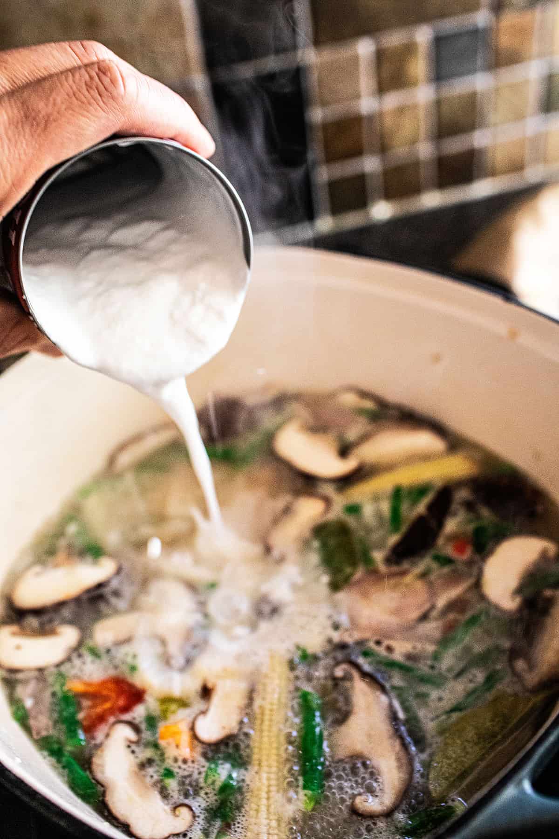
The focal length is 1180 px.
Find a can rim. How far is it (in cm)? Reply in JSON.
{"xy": [105, 145], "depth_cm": 36.1}
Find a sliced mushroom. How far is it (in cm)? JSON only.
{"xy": [373, 742], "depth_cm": 41.0}
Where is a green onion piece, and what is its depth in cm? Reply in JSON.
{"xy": [312, 747], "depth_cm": 41.3}
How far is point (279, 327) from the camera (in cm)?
53.7
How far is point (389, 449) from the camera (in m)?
0.518
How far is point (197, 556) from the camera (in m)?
0.491
